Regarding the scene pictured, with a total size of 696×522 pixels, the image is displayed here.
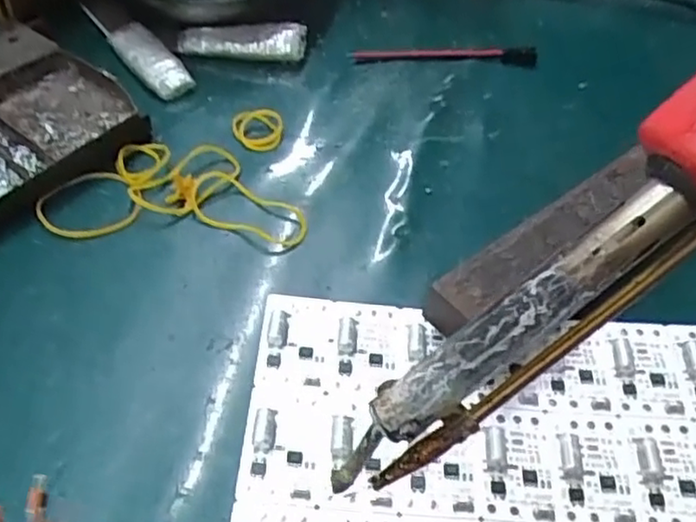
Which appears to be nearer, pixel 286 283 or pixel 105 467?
pixel 105 467

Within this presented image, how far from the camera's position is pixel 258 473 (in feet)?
0.706

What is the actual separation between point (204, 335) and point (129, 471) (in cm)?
5.4

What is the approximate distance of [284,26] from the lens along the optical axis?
0.358m

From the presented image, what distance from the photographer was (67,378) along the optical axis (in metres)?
0.235

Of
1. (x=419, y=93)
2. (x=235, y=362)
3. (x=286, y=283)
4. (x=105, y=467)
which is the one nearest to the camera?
(x=105, y=467)

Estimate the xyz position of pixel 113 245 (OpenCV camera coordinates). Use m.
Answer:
(-0.095, -0.006, 0.277)

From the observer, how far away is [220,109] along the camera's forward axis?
33.8 cm

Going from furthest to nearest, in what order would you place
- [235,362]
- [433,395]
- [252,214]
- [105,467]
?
1. [252,214]
2. [235,362]
3. [105,467]
4. [433,395]

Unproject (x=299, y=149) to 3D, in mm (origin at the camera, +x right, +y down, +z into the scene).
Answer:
(-23, -52, 318)

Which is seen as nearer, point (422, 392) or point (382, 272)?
point (422, 392)

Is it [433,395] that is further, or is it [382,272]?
[382,272]

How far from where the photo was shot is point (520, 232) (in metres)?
0.259

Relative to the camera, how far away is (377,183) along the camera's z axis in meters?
0.307

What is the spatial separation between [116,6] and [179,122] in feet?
0.303

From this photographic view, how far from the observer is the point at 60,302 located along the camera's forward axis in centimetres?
25.6

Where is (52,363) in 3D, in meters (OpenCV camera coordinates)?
(-0.103, 0.036, 0.238)

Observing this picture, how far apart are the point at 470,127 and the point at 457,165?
0.030 m

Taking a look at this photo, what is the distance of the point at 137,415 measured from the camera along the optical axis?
229mm

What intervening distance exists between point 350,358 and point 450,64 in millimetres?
195

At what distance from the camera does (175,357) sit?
9.58 inches

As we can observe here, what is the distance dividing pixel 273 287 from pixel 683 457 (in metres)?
0.156

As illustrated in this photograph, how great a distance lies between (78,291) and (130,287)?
0.019 m
